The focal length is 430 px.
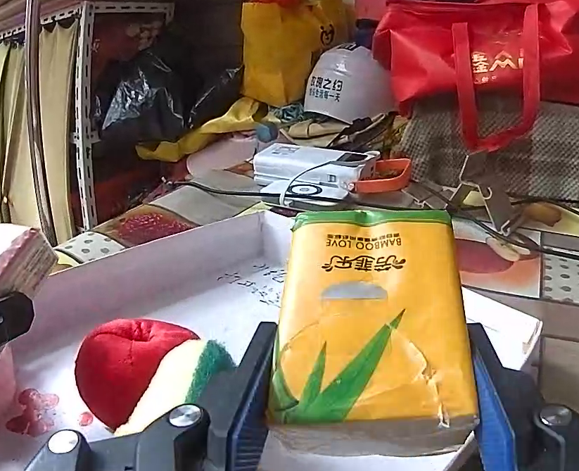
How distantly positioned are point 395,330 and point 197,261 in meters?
0.256

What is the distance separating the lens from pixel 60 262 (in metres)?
0.358

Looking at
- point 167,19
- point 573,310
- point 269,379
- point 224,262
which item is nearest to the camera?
point 269,379

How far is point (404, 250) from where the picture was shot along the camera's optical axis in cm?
12.2

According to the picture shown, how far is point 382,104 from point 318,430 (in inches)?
30.63

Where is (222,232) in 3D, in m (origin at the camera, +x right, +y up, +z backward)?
(-0.054, 0.002, -0.349)

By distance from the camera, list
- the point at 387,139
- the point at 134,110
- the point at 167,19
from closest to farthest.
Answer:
1. the point at 387,139
2. the point at 134,110
3. the point at 167,19

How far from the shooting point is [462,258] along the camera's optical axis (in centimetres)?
36.7

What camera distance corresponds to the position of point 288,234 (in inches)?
13.90

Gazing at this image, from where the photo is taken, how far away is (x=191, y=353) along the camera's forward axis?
159mm

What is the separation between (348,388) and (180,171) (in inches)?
37.72

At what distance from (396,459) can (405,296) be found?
114 millimetres

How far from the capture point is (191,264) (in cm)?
33.6

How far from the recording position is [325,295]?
0.376 feet

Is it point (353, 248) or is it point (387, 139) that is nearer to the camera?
point (353, 248)

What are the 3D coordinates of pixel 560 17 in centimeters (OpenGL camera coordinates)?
(37.3, 31.5, -47.3)

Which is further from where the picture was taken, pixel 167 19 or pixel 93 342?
pixel 167 19

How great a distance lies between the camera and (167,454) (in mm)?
70

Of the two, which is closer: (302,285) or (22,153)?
(302,285)

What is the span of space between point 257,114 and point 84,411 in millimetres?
778

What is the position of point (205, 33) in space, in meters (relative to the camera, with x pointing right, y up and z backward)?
(-0.259, 0.567, -1.135)

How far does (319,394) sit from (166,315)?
22.2cm

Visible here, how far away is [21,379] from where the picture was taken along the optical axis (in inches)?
8.73
